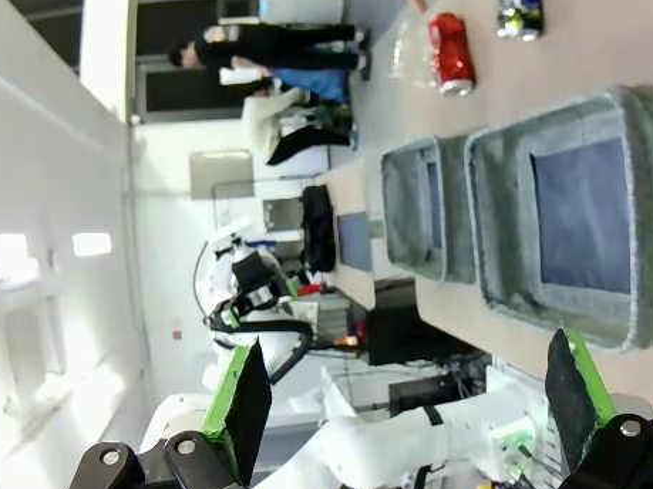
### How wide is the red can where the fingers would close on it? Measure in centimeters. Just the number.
5.6

